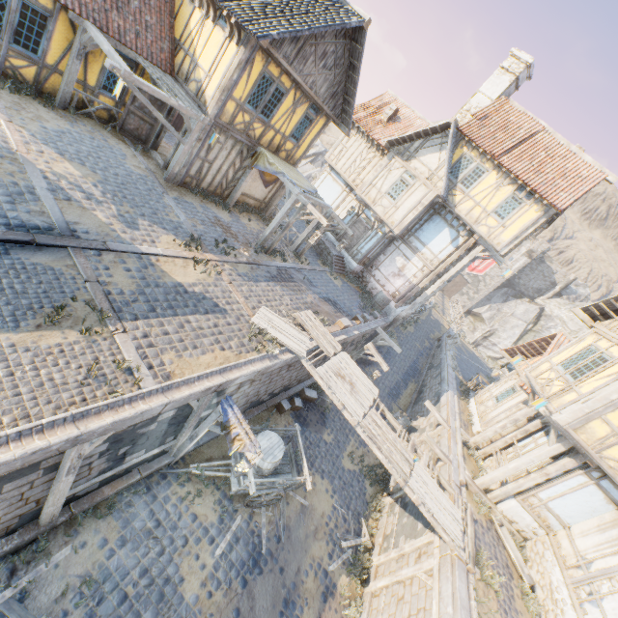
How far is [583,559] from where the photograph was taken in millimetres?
9586

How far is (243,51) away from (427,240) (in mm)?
13247

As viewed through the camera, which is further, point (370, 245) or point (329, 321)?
point (370, 245)

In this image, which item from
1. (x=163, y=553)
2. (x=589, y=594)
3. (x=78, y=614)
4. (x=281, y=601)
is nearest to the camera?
(x=78, y=614)

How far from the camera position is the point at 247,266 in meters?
11.9

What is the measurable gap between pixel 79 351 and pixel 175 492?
15.3 ft

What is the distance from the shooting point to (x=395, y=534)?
10891mm

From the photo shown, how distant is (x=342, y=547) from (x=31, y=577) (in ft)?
26.4

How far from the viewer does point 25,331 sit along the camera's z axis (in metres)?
5.18

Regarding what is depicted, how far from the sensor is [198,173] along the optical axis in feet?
42.2

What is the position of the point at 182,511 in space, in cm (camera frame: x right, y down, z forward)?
(-321, 516, 788)

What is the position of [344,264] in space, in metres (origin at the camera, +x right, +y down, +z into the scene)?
(2.29, -2.91, 20.05)

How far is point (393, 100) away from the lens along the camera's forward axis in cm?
2148

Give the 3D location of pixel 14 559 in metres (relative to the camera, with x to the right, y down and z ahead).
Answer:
(-5.23, 4.46, 5.50)

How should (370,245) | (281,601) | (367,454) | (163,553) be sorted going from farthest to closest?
(370,245) > (367,454) > (281,601) > (163,553)

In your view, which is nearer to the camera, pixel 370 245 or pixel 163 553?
pixel 163 553

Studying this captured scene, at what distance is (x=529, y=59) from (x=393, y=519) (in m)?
23.4

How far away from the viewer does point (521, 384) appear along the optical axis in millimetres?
14297

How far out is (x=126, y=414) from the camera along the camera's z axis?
523 cm

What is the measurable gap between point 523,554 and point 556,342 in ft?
31.2

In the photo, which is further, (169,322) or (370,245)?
(370,245)

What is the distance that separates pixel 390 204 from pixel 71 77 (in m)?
15.3

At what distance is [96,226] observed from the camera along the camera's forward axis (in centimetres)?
795
